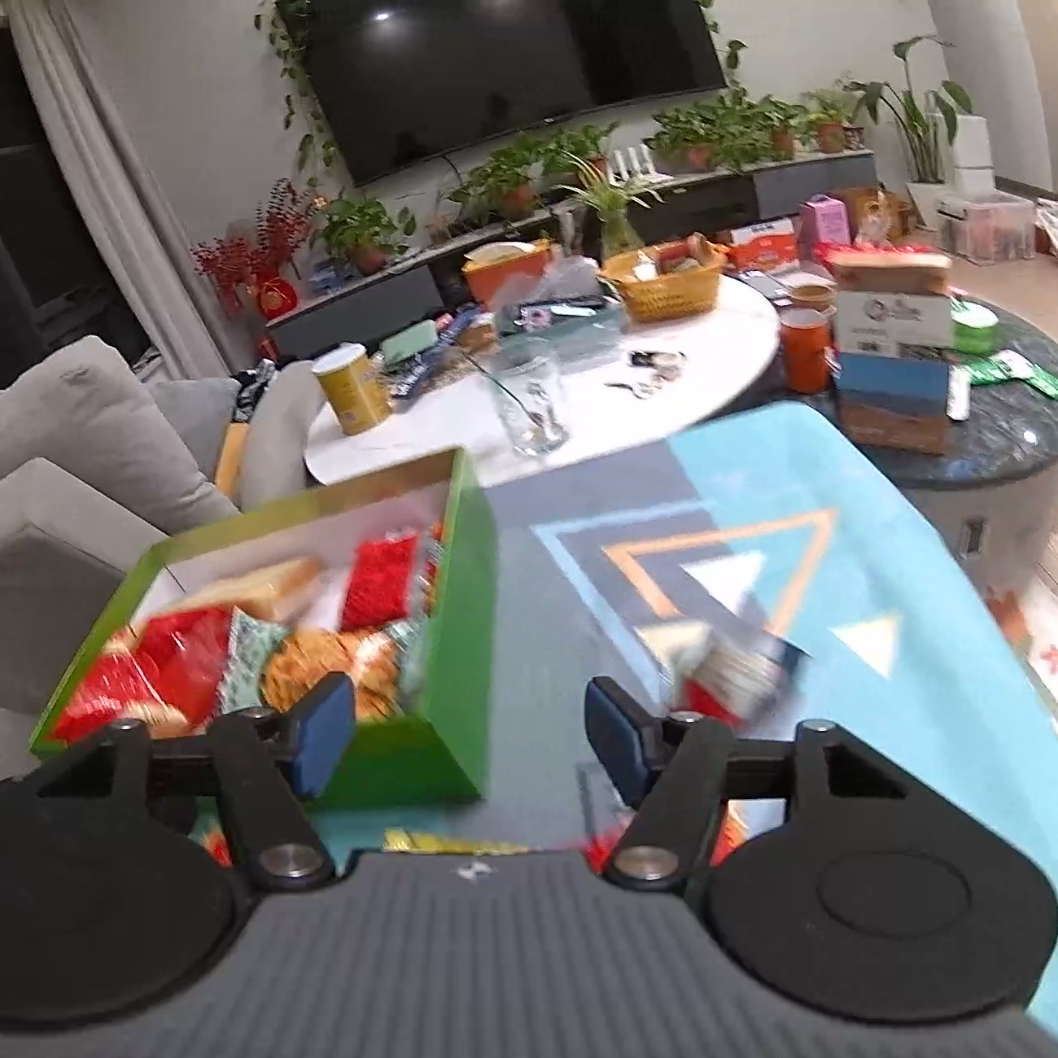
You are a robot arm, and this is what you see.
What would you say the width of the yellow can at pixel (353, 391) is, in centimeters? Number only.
8.3

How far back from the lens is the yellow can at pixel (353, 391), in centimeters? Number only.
85.2

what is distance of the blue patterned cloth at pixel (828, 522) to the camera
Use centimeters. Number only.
29.6

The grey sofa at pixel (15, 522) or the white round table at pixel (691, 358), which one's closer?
grey sofa

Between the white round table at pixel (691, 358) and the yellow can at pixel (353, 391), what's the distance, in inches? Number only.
18.6

